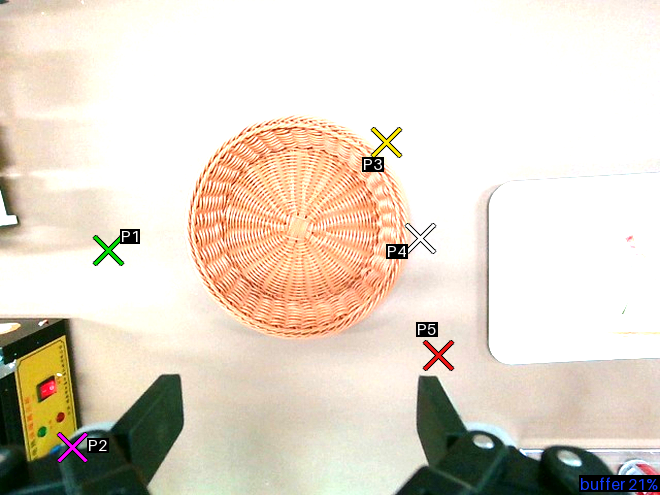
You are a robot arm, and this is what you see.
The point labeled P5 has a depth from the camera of 0.600 m.
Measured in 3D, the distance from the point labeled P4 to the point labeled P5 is 0.179 m.
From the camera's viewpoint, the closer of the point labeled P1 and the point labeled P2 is the point labeled P2.
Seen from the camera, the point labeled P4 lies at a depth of 0.573 m.
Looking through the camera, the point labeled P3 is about 0.553 m away.
